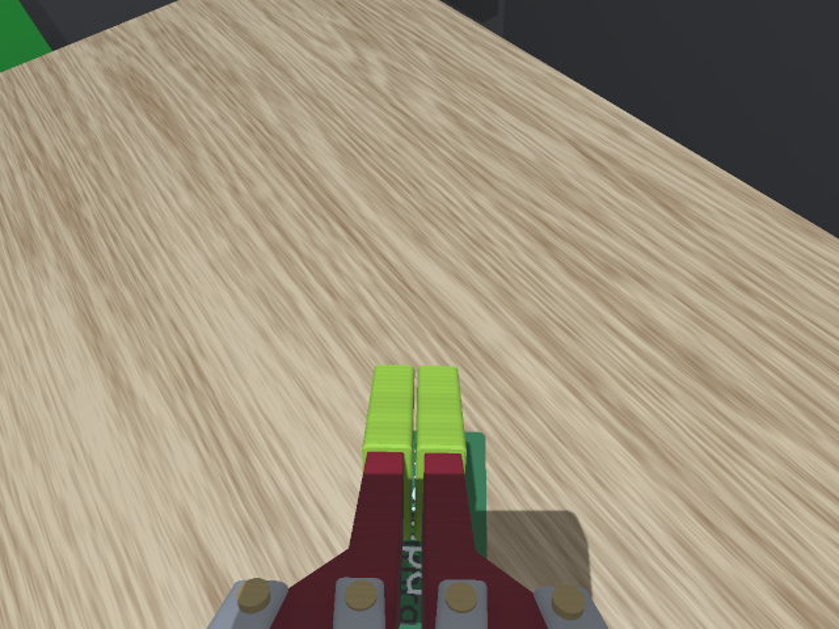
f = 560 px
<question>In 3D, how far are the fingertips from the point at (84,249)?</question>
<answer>Roughly 29 centimeters.</answer>
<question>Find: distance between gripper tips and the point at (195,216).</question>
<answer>roughly 26 centimeters</answer>
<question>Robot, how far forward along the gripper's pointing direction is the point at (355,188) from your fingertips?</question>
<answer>Roughly 23 centimeters.</answer>
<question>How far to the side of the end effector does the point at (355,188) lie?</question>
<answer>4 centimeters left, more or less.</answer>
